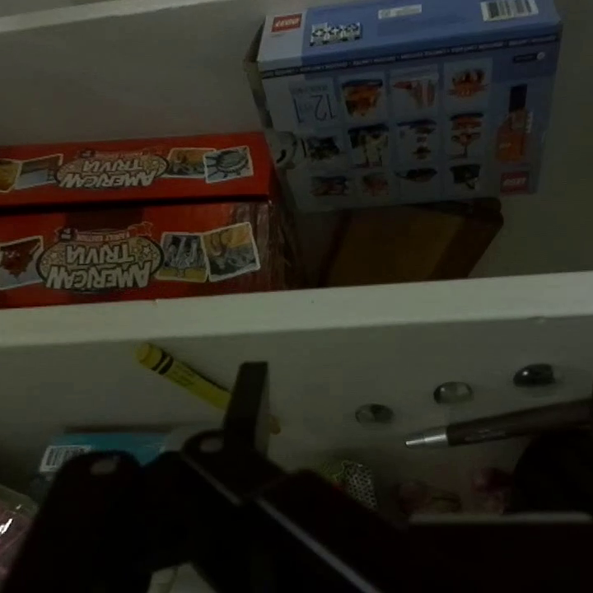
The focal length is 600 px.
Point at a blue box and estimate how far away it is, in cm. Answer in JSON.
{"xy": [409, 83], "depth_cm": 39.8}
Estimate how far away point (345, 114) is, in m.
0.419
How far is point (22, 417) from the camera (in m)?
0.312
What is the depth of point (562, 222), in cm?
56.4
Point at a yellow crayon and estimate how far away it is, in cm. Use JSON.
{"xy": [156, 359], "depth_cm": 25.2}
